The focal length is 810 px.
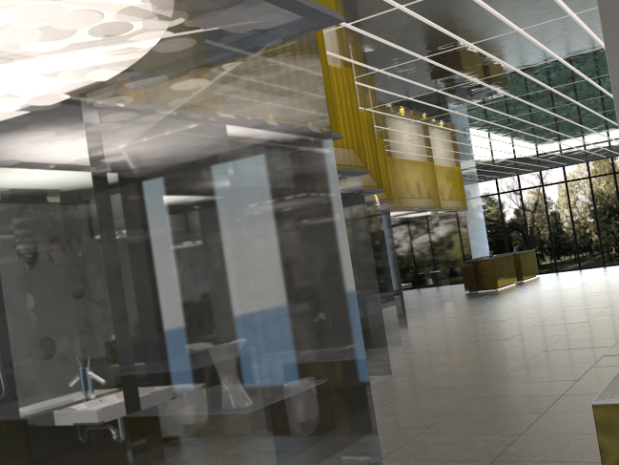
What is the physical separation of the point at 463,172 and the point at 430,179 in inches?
337

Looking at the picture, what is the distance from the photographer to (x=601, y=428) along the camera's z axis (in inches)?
214

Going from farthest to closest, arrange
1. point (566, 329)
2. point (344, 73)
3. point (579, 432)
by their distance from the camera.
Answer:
1. point (566, 329)
2. point (344, 73)
3. point (579, 432)

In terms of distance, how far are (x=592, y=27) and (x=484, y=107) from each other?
24.0 feet

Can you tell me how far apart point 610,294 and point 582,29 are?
14.3 meters

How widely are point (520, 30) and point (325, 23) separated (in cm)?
1106

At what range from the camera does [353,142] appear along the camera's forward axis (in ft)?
51.6

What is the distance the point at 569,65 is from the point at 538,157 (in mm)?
21806

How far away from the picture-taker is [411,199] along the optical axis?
107 ft

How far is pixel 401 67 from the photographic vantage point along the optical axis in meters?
16.9

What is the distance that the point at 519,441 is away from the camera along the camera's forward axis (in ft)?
31.3

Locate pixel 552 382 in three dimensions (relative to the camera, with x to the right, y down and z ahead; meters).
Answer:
(3.57, 2.28, 13.18)

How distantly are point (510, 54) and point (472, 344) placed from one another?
20.9 feet

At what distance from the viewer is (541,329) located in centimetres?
2074

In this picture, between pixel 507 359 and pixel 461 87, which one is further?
pixel 461 87

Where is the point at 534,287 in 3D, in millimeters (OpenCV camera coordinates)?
(9530, 2461, 38060)

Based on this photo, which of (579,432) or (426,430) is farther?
(426,430)

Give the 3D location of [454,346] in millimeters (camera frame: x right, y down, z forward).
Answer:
(3197, 2610, 19522)

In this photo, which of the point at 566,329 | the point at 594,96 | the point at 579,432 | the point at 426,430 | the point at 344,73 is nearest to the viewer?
the point at 579,432

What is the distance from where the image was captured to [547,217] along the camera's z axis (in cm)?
5003

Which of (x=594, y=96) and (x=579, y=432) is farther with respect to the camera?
(x=594, y=96)

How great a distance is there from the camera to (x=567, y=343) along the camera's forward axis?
1764 centimetres

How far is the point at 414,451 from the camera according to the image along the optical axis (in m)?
9.58
